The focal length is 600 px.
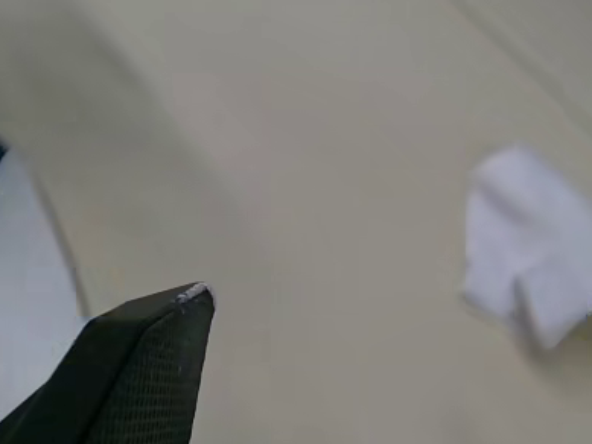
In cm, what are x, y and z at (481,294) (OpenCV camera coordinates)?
(7.3, 2.8, 22.7)

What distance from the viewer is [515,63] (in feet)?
1.120

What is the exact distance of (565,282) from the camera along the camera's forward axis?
209 mm

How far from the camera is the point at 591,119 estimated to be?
0.318 meters

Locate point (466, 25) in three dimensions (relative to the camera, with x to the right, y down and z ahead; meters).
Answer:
(0.104, -0.120, 0.358)

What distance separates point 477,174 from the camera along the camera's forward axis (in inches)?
10.55

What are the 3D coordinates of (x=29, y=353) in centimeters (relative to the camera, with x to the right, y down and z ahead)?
(-7.9, 3.9, 18.6)

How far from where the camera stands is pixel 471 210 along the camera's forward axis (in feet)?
0.842

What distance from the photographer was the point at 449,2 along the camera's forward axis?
1.220 ft

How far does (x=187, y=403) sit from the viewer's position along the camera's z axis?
3.64 inches

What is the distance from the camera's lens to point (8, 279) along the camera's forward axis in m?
0.202

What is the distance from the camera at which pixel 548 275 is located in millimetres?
215

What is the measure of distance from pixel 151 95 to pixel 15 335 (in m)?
0.122

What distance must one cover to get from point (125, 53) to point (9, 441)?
0.810 feet
